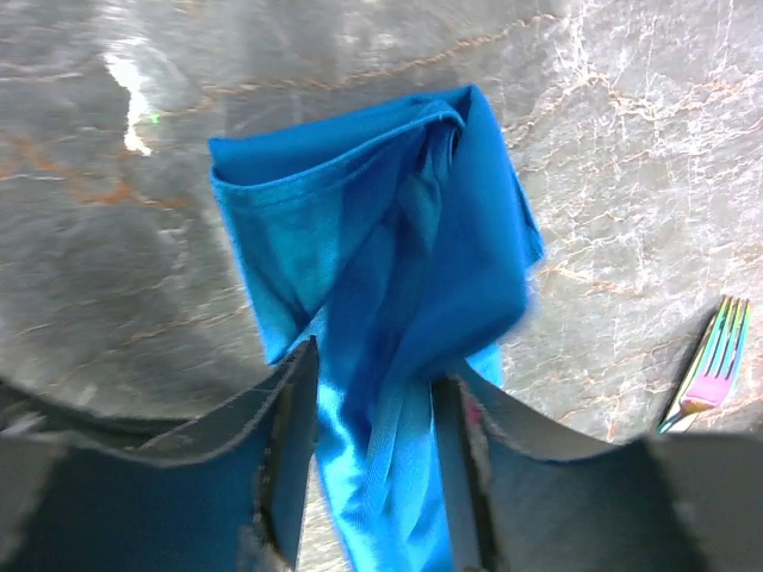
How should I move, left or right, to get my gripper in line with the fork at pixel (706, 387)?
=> right
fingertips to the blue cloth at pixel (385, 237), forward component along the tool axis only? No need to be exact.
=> 0.04 m
